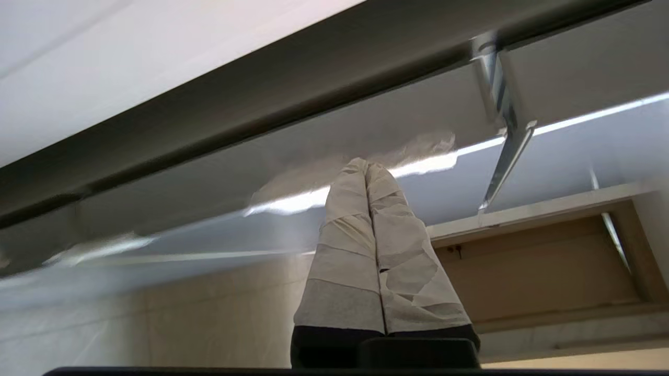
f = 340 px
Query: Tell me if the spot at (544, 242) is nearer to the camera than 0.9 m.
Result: Nope
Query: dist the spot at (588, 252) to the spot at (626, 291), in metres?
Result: 0.24 m
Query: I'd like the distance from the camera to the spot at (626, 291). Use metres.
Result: 1.64 m
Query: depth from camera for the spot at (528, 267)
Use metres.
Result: 1.69 m
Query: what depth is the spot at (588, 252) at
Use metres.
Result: 1.69 m
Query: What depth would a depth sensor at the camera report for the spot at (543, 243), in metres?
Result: 1.68 m
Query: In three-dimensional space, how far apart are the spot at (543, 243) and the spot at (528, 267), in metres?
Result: 0.14 m
